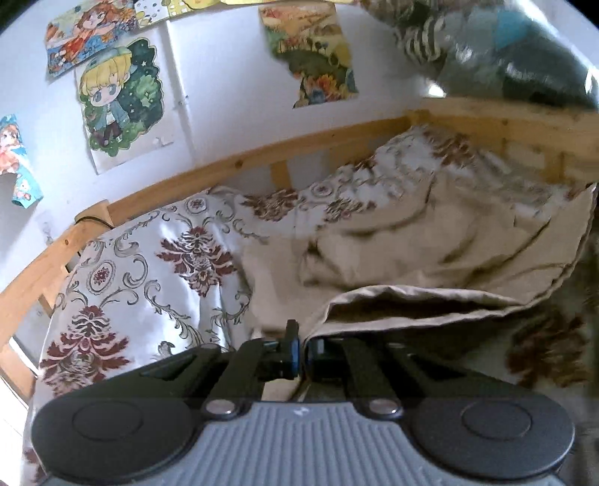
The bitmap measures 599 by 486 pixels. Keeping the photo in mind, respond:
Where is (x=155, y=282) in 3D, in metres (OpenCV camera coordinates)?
(-0.253, 0.042, 0.432)

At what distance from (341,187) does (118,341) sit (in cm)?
62.0

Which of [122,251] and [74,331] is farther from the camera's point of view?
[122,251]

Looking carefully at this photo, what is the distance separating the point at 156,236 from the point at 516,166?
0.883 m

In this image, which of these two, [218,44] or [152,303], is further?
[218,44]

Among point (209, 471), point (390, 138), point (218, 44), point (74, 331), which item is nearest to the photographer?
point (209, 471)

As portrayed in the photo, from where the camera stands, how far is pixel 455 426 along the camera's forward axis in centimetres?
4.6

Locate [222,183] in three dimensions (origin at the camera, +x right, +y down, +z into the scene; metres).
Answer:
(-0.218, -0.203, 0.719)

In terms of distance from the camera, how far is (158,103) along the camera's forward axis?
61.7 centimetres

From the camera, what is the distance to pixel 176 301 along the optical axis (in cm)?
41.9

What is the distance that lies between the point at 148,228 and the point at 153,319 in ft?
0.805

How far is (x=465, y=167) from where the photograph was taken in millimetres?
613

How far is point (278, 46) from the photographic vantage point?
66.2cm

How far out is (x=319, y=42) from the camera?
2.270 feet

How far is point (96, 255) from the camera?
0.463 metres

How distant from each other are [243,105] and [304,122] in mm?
198

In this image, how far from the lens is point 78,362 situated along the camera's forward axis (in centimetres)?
26.6

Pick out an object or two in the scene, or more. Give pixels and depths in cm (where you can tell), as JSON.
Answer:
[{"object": "beige garment", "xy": [430, 303]}, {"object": "floral bedspread", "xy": [149, 269], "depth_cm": 44.4}]
